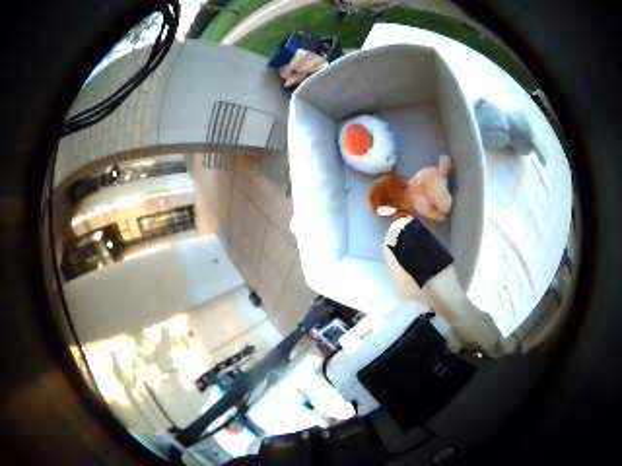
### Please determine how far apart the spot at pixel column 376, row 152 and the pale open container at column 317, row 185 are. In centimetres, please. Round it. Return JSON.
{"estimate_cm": 11}

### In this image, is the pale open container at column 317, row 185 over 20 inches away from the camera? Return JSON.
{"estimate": false}

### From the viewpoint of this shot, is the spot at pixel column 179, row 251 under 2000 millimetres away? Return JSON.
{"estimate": false}

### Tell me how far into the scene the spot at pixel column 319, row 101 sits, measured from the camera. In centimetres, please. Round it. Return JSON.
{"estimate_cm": 21}

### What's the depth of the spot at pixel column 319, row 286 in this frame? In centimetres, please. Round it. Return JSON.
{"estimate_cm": 24}

